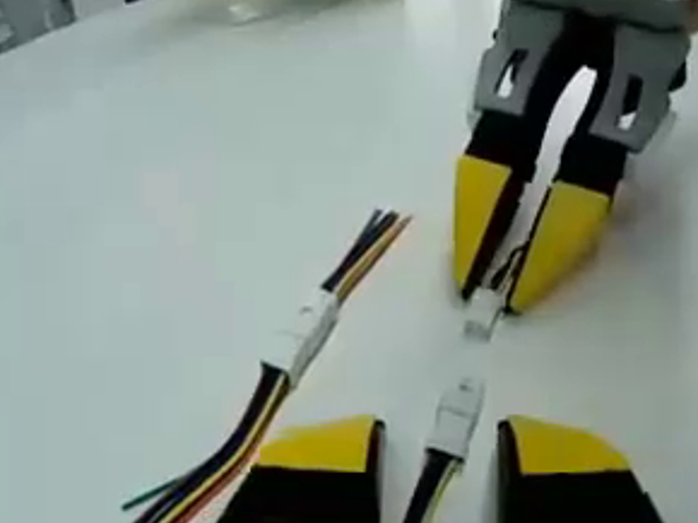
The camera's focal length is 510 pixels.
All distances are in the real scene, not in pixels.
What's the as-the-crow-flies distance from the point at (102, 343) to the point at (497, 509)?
14.6 centimetres
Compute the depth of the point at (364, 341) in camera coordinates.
16.8 centimetres
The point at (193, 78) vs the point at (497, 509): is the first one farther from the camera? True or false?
True
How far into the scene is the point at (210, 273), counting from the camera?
20.3 centimetres
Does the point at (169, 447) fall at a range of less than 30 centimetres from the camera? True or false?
True
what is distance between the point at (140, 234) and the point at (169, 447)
12.0 centimetres
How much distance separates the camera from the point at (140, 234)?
23.0 centimetres
